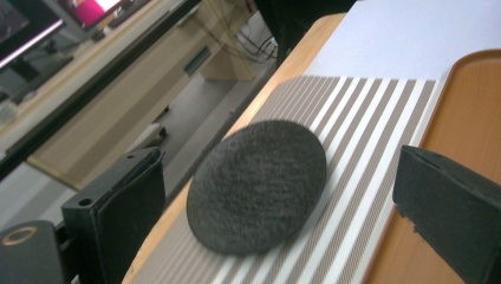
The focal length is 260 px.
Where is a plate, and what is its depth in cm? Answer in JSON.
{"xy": [256, 184], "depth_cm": 35.4}
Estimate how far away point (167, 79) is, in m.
1.389
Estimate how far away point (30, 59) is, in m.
1.346
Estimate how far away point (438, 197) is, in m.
0.073
